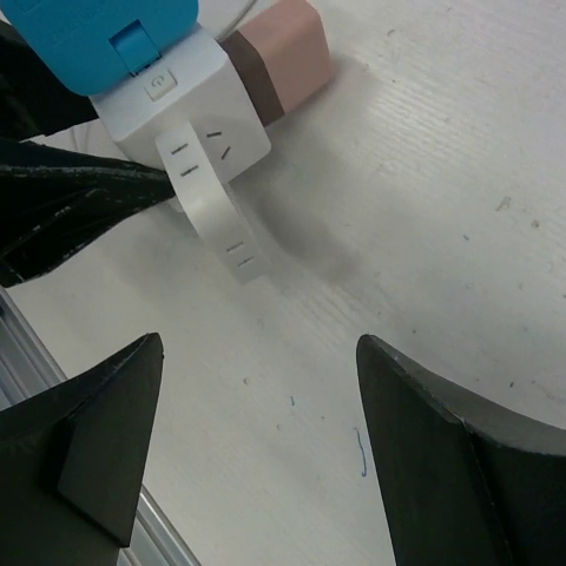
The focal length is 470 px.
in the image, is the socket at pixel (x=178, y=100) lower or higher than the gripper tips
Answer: Higher.
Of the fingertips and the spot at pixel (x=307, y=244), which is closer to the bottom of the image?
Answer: The fingertips.
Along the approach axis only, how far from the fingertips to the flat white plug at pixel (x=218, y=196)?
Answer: About 4.9 centimeters.
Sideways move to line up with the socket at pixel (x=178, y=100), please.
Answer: Left: 3.3 centimeters.
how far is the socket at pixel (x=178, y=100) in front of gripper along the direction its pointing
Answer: About 9.5 centimeters.
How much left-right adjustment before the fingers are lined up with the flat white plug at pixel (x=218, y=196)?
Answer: Left: 1.4 centimeters.
